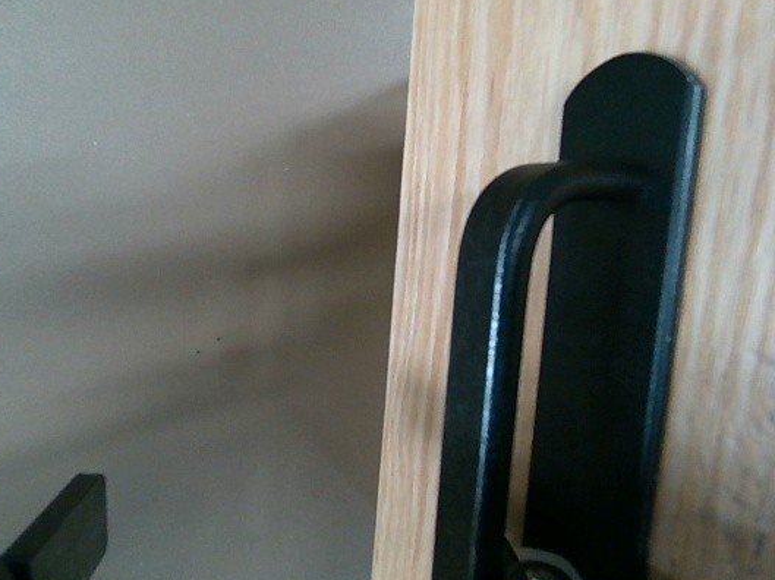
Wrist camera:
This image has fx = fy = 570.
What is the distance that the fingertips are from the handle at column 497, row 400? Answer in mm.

Close to 85 mm.

